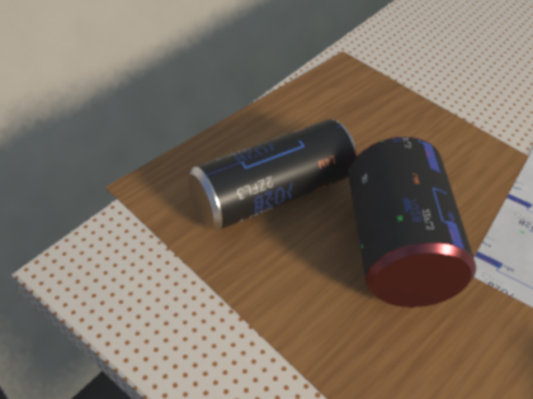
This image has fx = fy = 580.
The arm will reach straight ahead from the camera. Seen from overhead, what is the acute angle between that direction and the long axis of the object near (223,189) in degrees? 56 degrees
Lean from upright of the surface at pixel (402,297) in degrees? 0 degrees
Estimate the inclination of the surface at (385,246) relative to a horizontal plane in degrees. 50 degrees
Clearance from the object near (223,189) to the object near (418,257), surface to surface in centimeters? 0.6 cm
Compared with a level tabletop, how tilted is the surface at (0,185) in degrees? 90 degrees
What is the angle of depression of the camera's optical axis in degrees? 48 degrees
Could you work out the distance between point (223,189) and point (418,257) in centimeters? 14.7 cm
